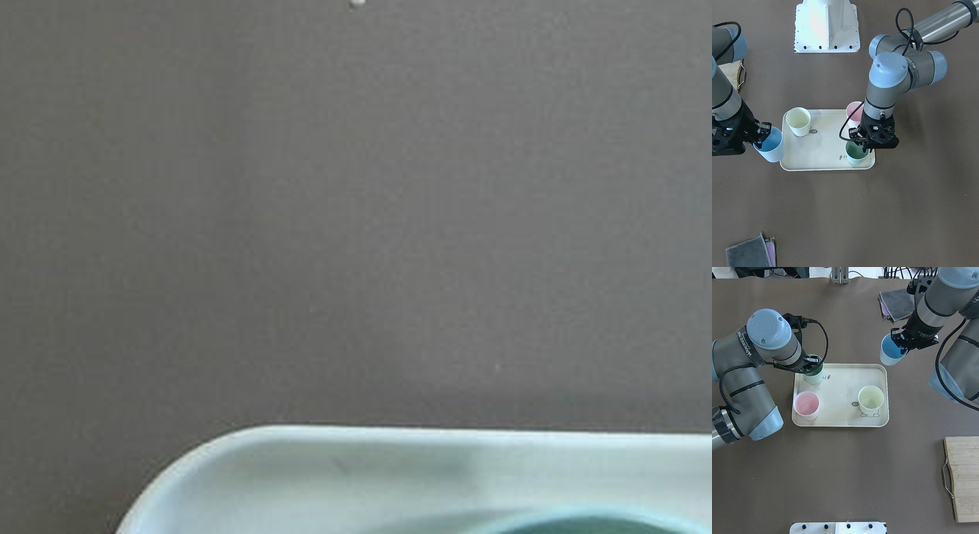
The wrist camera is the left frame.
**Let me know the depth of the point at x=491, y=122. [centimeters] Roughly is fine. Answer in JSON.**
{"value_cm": 24}

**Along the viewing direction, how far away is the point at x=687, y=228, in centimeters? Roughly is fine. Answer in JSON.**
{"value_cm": 25}

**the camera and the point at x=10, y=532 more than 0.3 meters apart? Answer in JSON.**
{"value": false}

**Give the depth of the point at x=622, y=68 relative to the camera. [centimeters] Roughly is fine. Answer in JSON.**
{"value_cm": 25}

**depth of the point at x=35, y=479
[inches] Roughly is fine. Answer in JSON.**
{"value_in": 8}

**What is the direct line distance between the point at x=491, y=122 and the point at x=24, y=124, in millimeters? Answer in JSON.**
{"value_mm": 102}

